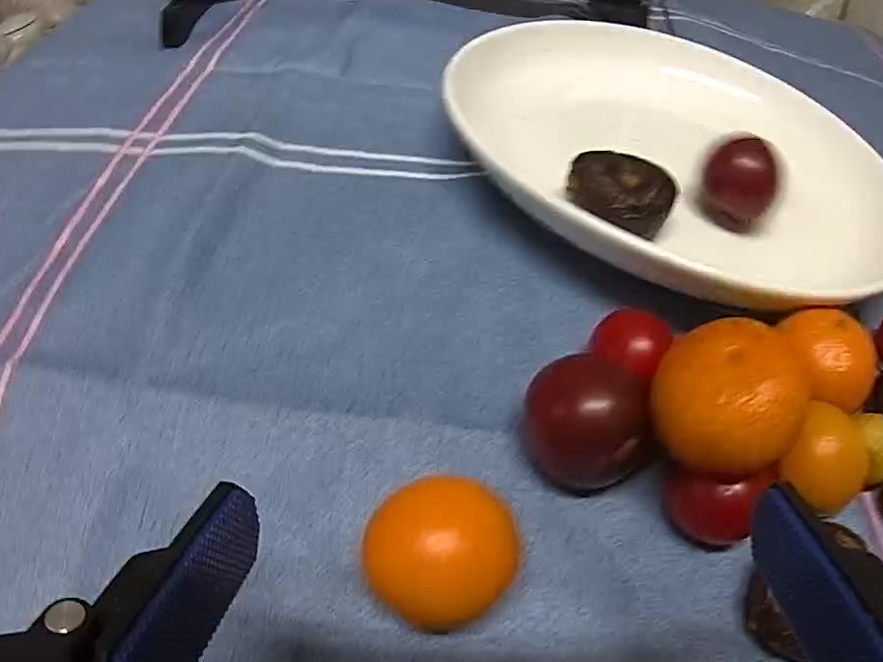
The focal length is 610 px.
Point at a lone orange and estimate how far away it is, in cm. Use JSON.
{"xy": [441, 551], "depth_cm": 12.8}
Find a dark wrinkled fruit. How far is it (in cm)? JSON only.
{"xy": [621, 193], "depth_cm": 23.6}
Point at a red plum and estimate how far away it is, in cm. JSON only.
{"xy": [741, 176], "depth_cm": 24.8}
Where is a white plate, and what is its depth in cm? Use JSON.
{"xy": [838, 186], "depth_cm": 31.4}
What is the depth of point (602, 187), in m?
0.24
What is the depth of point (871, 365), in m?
0.20
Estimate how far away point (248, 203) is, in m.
0.24
